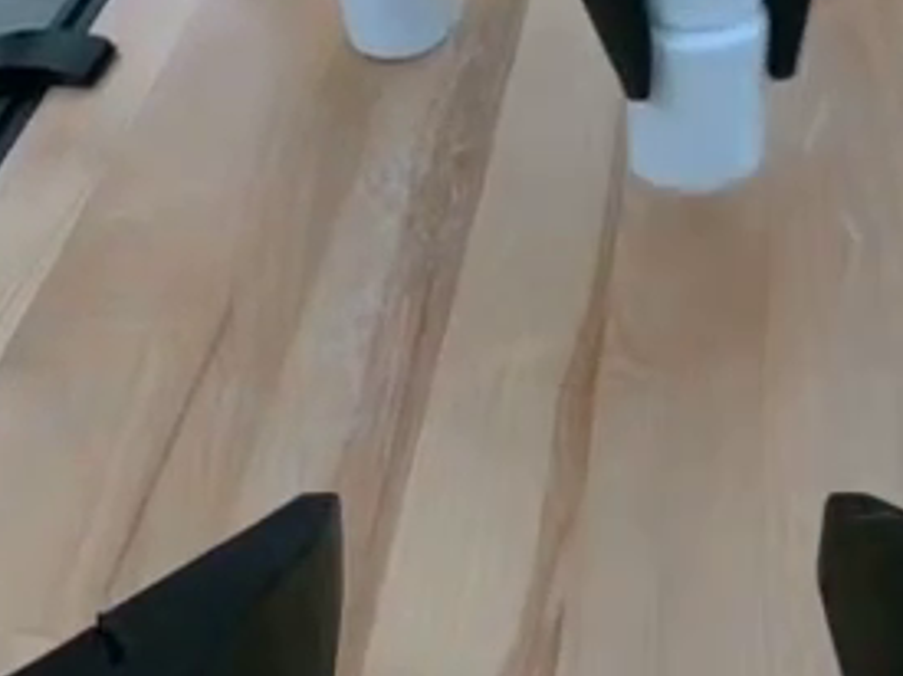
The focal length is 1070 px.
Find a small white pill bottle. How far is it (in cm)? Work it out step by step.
Location: (697, 54)
Endpoints: (654, 51), (762, 56)
Size in the image = √((762 - 654)² + (56 - 51)²) = 108 px
Real size ≈ 3.0 cm
Depth = focal length × real size / size in the image = 1070 × 3.0 / 108 = 29.7 cm
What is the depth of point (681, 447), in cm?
28.8
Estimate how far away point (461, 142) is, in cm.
37.3
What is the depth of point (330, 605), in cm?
9.9
